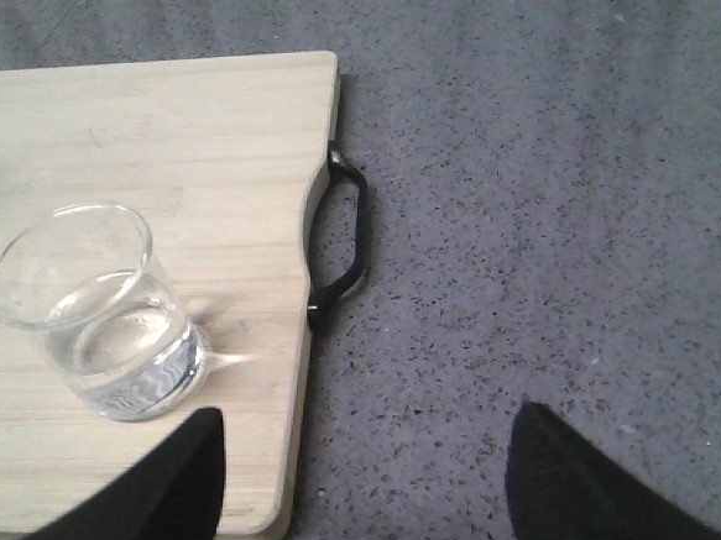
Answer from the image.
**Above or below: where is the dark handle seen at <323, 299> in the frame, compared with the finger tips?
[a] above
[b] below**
[a] above

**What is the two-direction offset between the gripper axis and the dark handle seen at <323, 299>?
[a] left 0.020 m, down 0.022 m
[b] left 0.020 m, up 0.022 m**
[a] left 0.020 m, down 0.022 m

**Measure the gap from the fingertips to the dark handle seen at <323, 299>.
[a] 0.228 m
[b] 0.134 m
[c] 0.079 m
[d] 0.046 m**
[b] 0.134 m

